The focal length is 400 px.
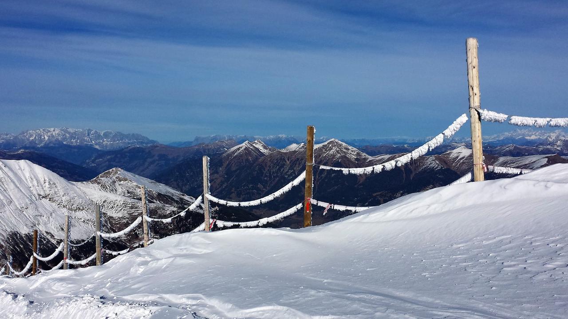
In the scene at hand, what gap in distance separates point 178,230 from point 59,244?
19.2 metres

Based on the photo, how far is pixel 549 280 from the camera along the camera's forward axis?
6816 mm

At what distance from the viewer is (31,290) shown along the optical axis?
14.5 m

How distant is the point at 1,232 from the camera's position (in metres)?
60.9

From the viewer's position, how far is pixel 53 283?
1420cm

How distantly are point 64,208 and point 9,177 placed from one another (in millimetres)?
11354

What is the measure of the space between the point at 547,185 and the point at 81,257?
6233 centimetres

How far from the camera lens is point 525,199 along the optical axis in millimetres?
11609

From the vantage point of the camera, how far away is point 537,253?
8.12 meters

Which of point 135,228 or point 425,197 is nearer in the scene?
point 425,197

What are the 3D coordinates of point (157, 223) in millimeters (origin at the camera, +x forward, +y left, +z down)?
(74875, 23812, 12136)

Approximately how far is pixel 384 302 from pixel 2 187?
83812 mm

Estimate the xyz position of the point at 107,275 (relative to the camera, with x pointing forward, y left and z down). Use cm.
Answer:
(1352, 602, 396)

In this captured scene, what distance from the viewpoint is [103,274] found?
13836 millimetres

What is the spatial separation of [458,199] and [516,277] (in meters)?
6.22

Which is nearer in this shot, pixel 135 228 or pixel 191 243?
pixel 191 243

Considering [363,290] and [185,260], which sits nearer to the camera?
[363,290]

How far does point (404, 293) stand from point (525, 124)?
28.7ft

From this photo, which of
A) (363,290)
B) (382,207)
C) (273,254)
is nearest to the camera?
(363,290)

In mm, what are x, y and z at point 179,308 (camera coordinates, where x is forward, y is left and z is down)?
(8844, 2328, 3322)

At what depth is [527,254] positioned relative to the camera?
822 centimetres

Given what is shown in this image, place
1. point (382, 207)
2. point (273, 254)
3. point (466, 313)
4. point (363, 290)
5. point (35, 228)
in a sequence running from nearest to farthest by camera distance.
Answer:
point (466, 313), point (363, 290), point (273, 254), point (382, 207), point (35, 228)

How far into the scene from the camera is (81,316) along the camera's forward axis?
10.2 m
